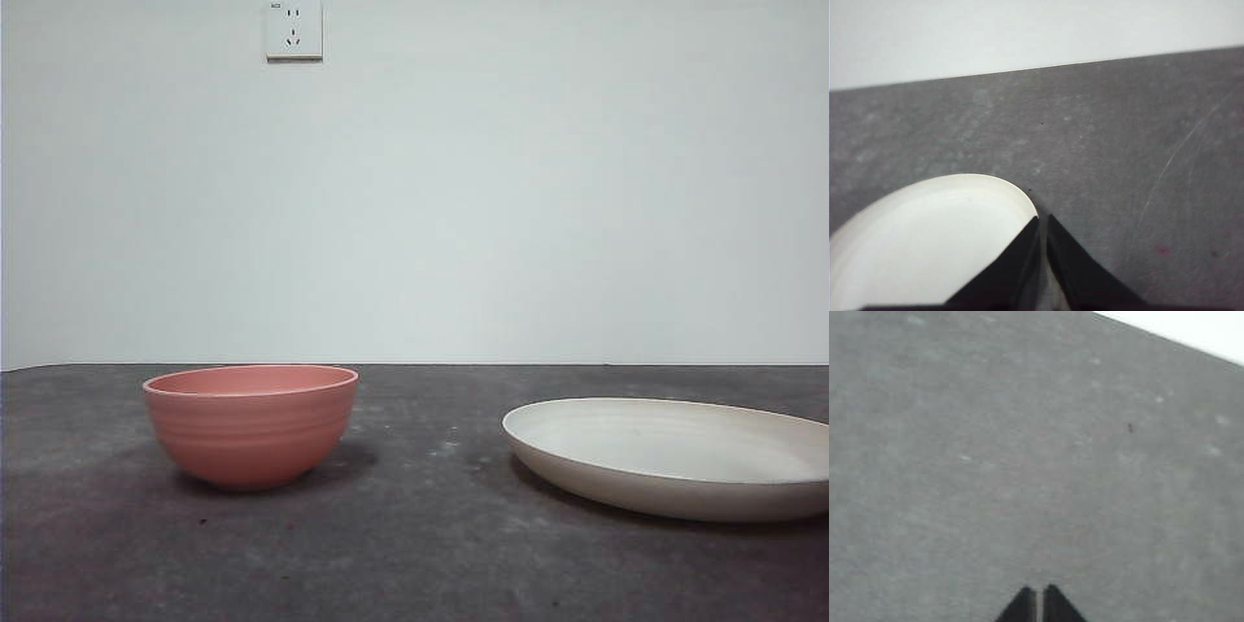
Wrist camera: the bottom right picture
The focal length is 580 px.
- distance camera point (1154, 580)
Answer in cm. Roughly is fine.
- 33 cm.
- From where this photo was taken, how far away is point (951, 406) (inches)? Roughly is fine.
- 16 in.
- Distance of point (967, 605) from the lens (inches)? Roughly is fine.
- 11 in.
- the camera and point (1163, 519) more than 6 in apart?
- Yes.
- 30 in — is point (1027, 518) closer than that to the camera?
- Yes.
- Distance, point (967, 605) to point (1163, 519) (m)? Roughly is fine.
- 0.16 m.
